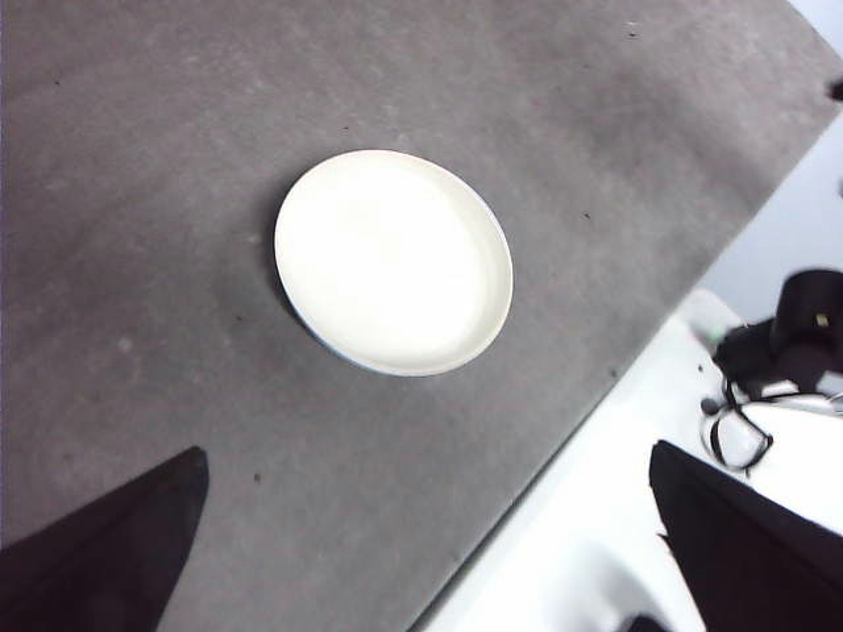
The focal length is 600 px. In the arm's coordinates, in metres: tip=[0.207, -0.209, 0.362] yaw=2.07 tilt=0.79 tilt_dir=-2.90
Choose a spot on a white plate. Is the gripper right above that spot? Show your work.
White plate: at (393, 260)
Going straight down, the gripper lands at: (313, 540)
Gap right in the image ≈ 0.049 m
Gap up in the image ≈ 0.224 m
Image right, in the arm's axes = (cos(yaw), sin(yaw)) = (cos(2.07), sin(2.07)) = (-0.479, 0.878)
Image up, in the arm's axes = (-sin(yaw), cos(yaw)) = (-0.878, -0.479)
Move = gap right * image right + gap up * image up = 0.049 * (-0.479, 0.878) + 0.224 * (-0.878, -0.479) = (-0.220, -0.064) m
Goal = tip + move = (0.207, -0.209) + (-0.220, -0.064) = (-0.013, -0.273) m
Distance to move = sqrt((-0.220)^2 + (-0.064)^2) = 0.229 m
Lined up (within 0.02 m)? 0.229 >= 0.02, so no
